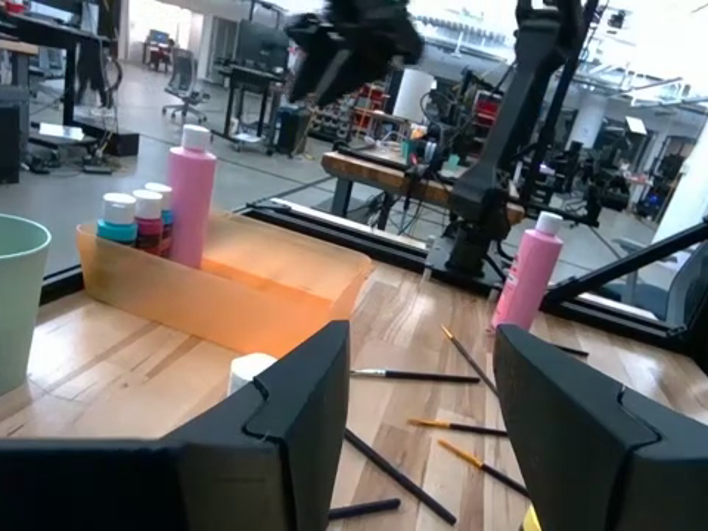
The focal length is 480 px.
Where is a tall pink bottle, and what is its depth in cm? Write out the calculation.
Pixel: (540, 250)
Opposite edges: (512, 266), (550, 281)
Size in the image = sqrt((550 - 512)**2 + (281 - 266)**2) = 41 px
Physical size ~ 4.9 cm
Distance = focal length * physical size / size in the image = 480 * 4.9 / 41 = 57.4 cm
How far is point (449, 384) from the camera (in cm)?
48.2
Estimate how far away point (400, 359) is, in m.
0.51
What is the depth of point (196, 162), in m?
0.51
